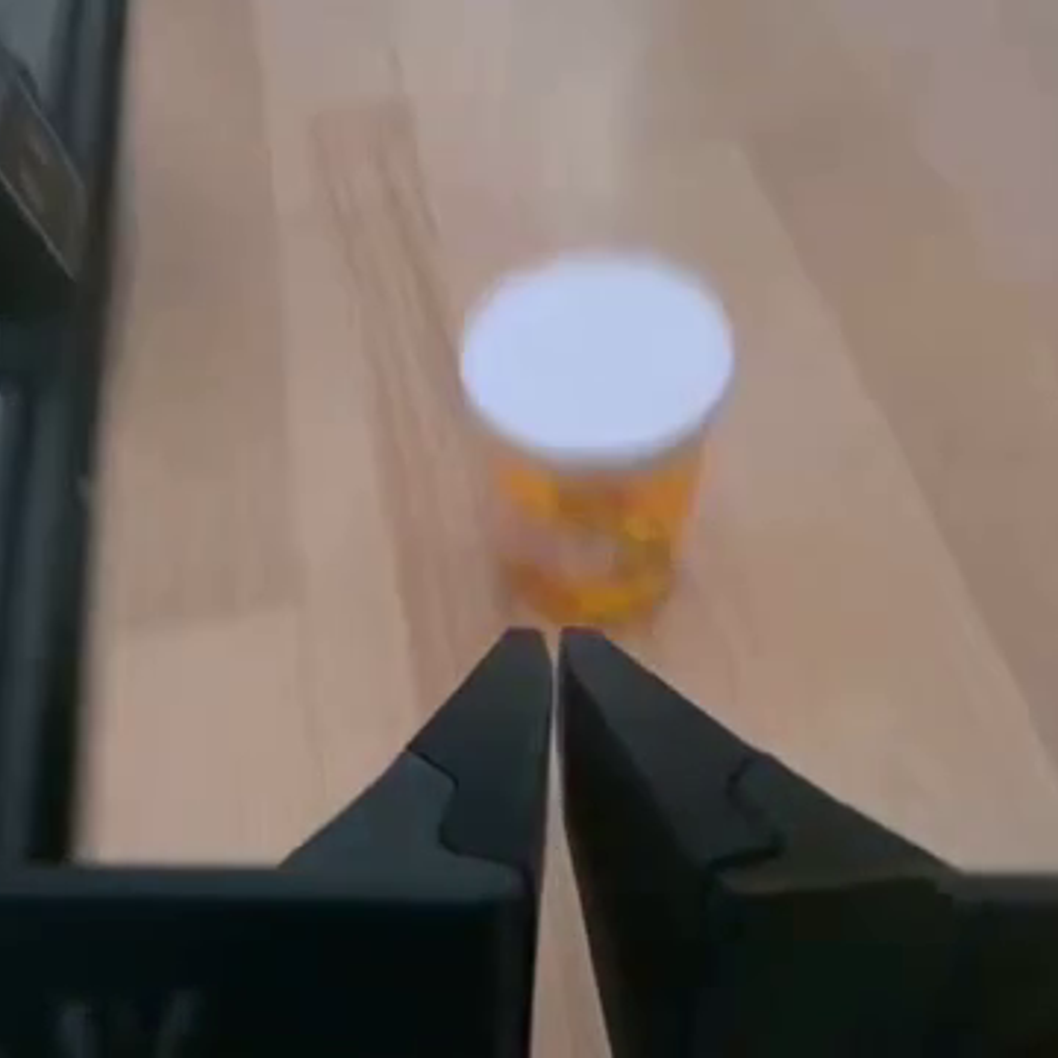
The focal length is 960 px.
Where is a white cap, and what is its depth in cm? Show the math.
Pixel: (598, 333)
Endpoints: (462, 361), (733, 361)
Span in the image = 733 − 462 = 271 px
Physical span ≈ 4.6 cm
Distance = focal length × physical span ÷ span in the image = 960 × 4.6 ÷ 271 = 16.3 cm
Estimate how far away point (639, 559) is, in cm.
18.8
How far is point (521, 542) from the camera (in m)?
0.190
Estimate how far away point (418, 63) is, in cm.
33.5
